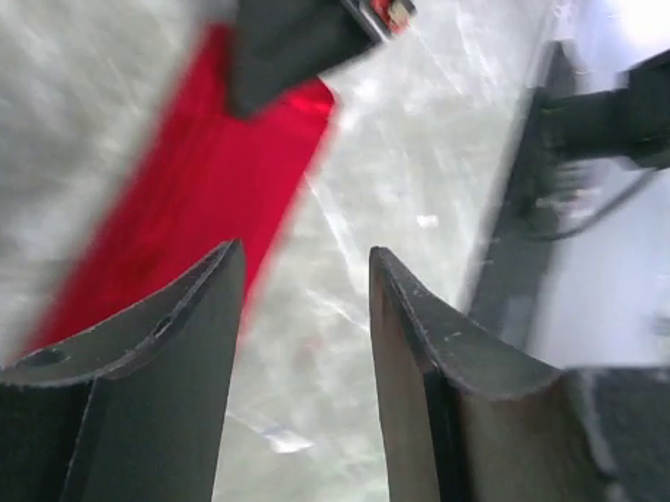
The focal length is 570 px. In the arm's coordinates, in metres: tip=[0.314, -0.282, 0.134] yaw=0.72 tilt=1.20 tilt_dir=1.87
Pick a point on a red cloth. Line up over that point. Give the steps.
Red cloth: at (217, 180)
Going straight down, the gripper lands at: (101, 258)
Error right in the picture ~ 0.049 m
Error up in the picture ~ 0.038 m
Picture right, in the arm's axes = (cos(yaw), sin(yaw)) = (cos(0.72), sin(0.72)) = (0.752, 0.659)
Picture up, in the arm's axes = (-sin(yaw), cos(yaw)) = (-0.659, 0.752)
Move = error right * picture right + error up * picture up = 0.049 * (0.752, 0.659) + 0.038 * (-0.659, 0.752) = (0.012, 0.061) m
Goal = tip + move = (0.314, -0.282) + (0.012, 0.061) = (0.326, -0.221) m
Length of the move = sqrt(0.012**2 + 0.061**2) = 0.062 m
Already lined up (within 0.02 m)? 0.062 >= 0.02, so no
